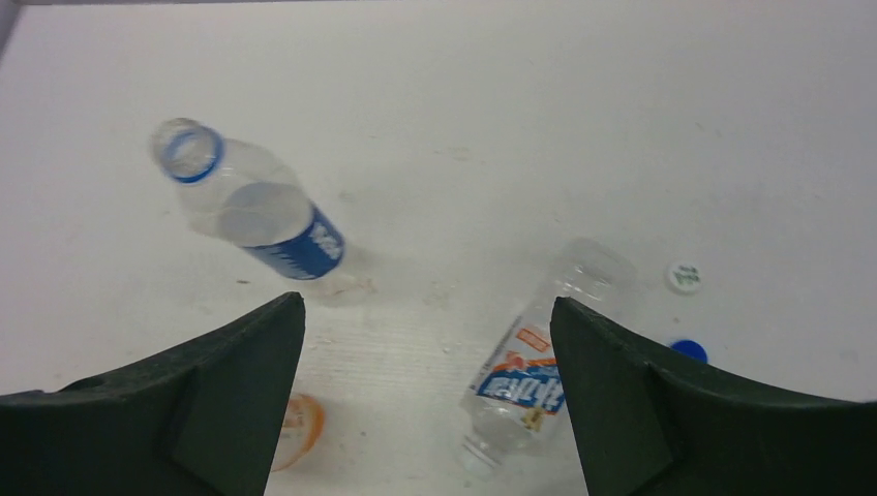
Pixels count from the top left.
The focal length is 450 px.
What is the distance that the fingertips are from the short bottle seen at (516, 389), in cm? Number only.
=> 19.1
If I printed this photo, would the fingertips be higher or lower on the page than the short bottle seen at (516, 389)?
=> higher
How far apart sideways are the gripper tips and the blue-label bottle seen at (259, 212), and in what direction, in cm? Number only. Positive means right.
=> -9.8
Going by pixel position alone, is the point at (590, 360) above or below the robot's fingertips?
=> below
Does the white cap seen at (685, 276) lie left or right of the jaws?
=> right
